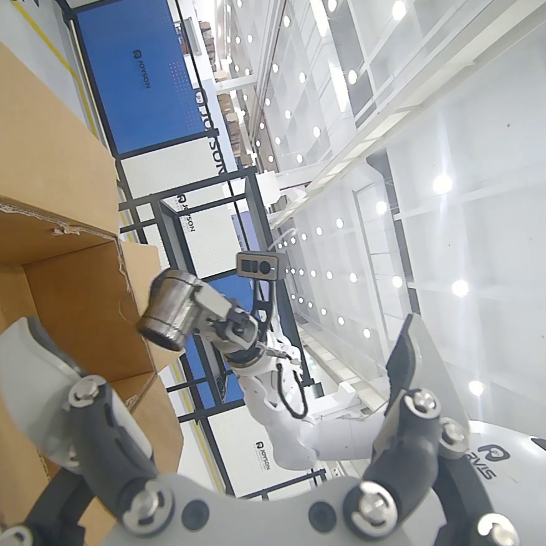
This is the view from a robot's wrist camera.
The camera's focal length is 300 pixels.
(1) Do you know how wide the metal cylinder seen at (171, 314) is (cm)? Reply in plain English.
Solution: roughly 5.1 centimetres
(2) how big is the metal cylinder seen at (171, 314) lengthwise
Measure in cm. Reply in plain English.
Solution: I make the metal cylinder seen at (171, 314) about 7.7 centimetres.
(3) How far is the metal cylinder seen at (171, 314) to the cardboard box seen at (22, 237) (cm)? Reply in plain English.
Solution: About 19.5 centimetres, straight-line.
